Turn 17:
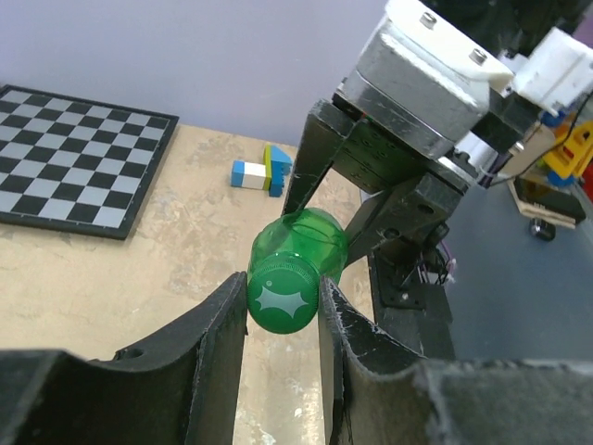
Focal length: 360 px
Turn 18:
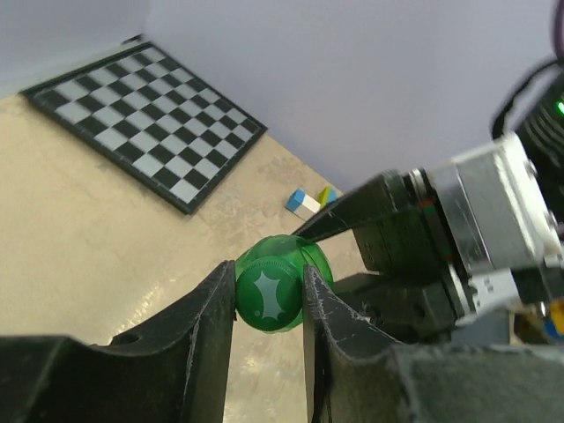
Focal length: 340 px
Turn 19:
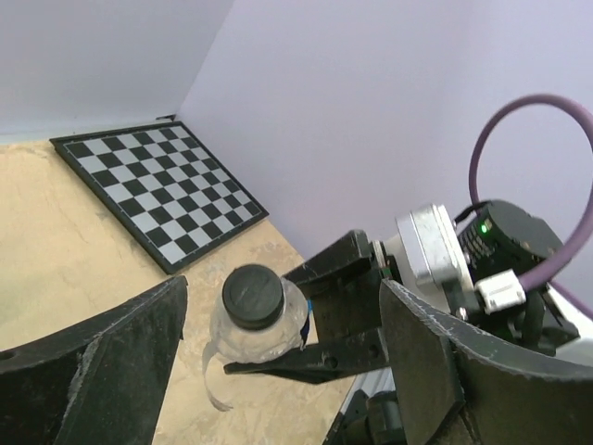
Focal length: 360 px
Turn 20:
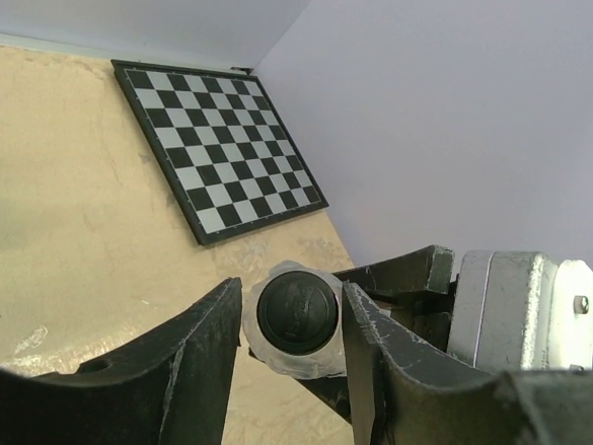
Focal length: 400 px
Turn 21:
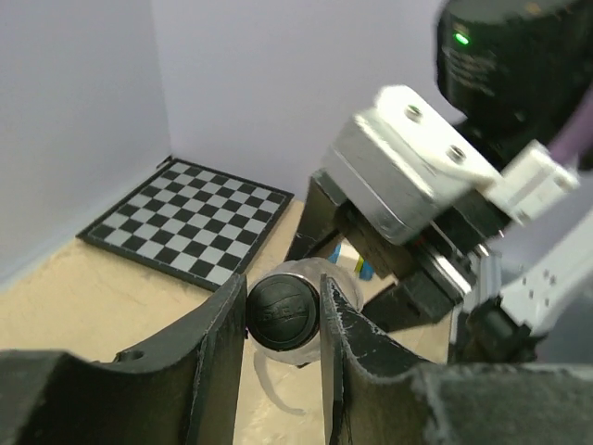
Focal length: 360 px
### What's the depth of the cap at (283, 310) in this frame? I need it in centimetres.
14 cm

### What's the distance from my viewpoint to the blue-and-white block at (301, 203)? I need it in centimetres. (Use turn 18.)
67 cm

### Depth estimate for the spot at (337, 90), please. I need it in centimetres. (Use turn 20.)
77 cm

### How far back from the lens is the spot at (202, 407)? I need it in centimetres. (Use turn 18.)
8 cm

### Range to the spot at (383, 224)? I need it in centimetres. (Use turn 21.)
12 cm

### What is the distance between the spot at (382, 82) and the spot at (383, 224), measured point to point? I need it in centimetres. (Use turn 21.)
60 cm

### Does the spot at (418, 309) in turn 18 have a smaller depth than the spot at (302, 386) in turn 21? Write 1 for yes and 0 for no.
1

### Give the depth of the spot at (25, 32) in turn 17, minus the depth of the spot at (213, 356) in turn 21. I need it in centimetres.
55 cm

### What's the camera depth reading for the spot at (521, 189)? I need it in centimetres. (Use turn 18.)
11 cm

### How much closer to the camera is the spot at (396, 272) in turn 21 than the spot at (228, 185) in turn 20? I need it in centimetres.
44 cm

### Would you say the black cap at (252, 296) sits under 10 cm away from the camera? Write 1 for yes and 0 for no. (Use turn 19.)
0

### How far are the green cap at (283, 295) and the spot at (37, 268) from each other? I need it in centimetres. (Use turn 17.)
47 cm

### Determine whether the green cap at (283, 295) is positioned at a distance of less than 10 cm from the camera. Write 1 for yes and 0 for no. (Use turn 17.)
0

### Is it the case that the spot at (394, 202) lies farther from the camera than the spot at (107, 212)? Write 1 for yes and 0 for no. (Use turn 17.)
0

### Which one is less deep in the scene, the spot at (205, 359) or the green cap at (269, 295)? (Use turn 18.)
The spot at (205, 359)

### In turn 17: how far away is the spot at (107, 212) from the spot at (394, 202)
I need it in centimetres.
47 cm

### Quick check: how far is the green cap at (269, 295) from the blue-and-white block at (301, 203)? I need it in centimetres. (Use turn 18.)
53 cm

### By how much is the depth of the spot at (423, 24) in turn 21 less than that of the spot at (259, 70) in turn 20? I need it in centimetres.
30 cm

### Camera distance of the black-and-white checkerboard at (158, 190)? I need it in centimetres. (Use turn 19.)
69 cm

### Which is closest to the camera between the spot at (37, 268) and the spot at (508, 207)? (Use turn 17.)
The spot at (37, 268)

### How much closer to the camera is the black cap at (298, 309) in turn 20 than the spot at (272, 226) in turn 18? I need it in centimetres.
50 cm

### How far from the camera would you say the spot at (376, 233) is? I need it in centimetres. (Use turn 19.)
78 cm

